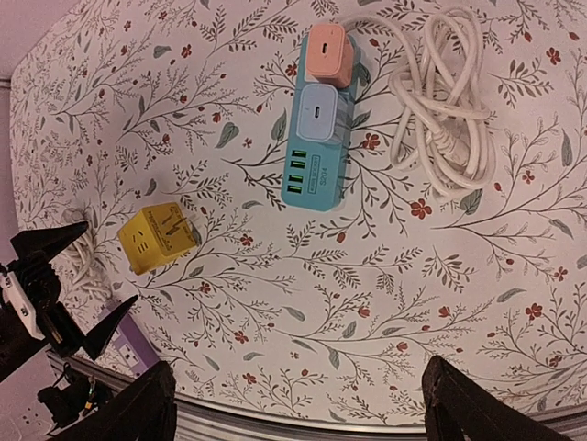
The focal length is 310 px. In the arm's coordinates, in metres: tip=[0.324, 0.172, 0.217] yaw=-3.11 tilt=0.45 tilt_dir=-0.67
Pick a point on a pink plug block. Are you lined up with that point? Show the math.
Pink plug block: pixel (331, 52)
Where the gripper would land: (375, 243)
Offset right in the image ≈ -0.020 m
Offset up in the image ≈ 0.153 m
Image right, in the arm's axes = (cos(yaw), sin(yaw)) = (cos(-3.11), sin(-3.11)) = (-1.000, -0.032)
Image up, in the arm's axes = (-sin(yaw), cos(yaw)) = (0.032, -1.000)
Move = offset right × image right + offset up × image up = -0.020 × (-1.000, -0.032) + 0.153 × (0.032, -1.000) = (0.025, -0.152) m
New position = tip + move = (0.324, 0.172) + (0.025, -0.152) = (0.349, 0.020) m
Distance to move = √(0.025² + (-0.152)²) = 0.154 m
Lined up (within 0.02 m)? 0.154 ≥ 0.02, so no
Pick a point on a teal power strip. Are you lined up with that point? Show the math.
Teal power strip: pixel (315, 170)
Where the gripper would land: (375, 243)
Offset right in the image ≈ -0.048 m
Offset up in the image ≈ 0.068 m
Image right, in the arm's axes = (cos(yaw), sin(yaw)) = (cos(-3.11), sin(-3.11)) = (-1.000, -0.032)
Image up, in the arm's axes = (-sin(yaw), cos(yaw)) = (0.032, -1.000)
Move = offset right × image right + offset up × image up = -0.048 × (-1.000, -0.032) + 0.068 × (0.032, -1.000) = (0.050, -0.066) m
New position = tip + move = (0.324, 0.172) + (0.050, -0.066) = (0.374, 0.106) m
Distance to move = √(0.050² + (-0.066)²) = 0.083 m
Lined up (within 0.02 m)? 0.083 ≥ 0.02, so no
